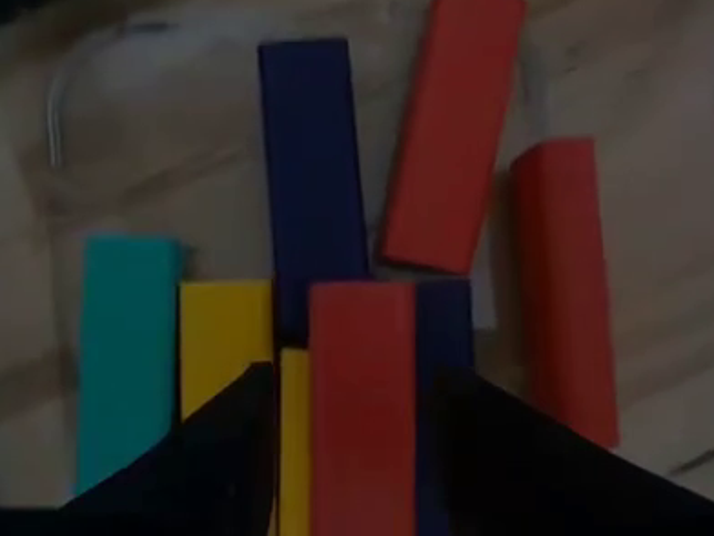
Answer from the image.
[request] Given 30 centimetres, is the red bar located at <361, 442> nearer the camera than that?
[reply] Yes.
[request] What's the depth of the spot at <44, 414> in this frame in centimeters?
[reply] Seen from the camera, the spot at <44, 414> lies at a depth of 16.3 centimetres.
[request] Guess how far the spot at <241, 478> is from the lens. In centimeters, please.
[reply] The camera is separated from the spot at <241, 478> by 6.9 centimetres.
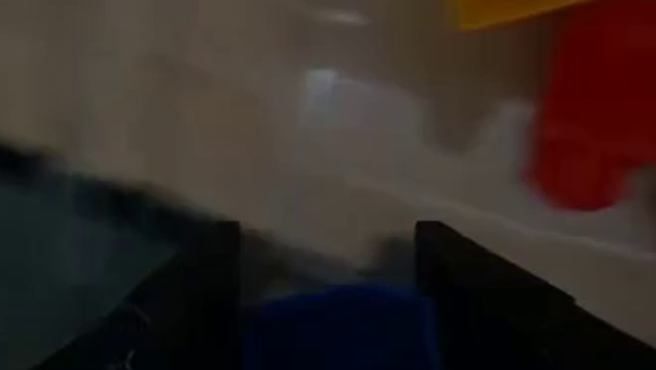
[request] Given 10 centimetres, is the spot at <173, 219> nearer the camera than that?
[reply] No.
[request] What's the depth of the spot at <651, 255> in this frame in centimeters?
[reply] Seen from the camera, the spot at <651, 255> lies at a depth of 21.6 centimetres.
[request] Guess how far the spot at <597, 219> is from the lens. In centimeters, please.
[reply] The camera is separated from the spot at <597, 219> by 21.6 centimetres.
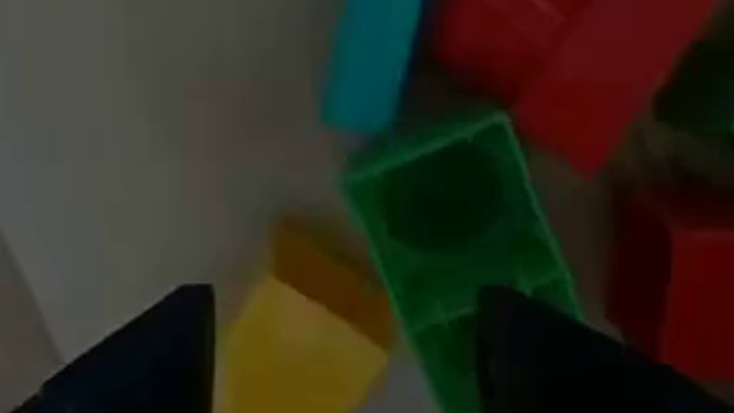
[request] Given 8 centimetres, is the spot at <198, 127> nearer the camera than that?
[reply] No.
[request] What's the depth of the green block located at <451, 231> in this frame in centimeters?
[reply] Seen from the camera, the green block located at <451, 231> lies at a depth of 17.6 centimetres.
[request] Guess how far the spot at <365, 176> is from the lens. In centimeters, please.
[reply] The camera is separated from the spot at <365, 176> by 15.6 centimetres.
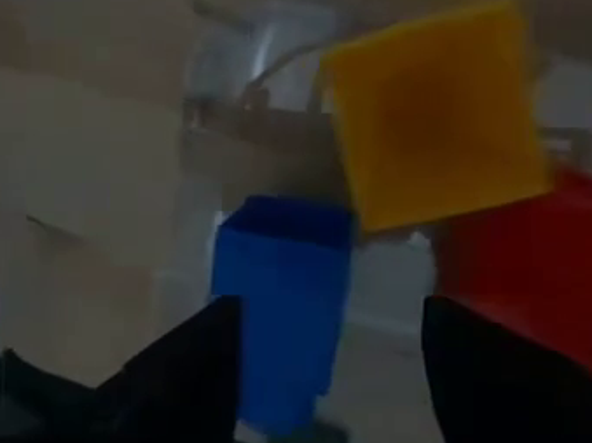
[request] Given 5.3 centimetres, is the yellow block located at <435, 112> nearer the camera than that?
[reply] No.
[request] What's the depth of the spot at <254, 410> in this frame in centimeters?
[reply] Seen from the camera, the spot at <254, 410> lies at a depth of 15.2 centimetres.
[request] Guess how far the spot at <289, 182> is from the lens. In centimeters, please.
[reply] The camera is separated from the spot at <289, 182> by 16.5 centimetres.
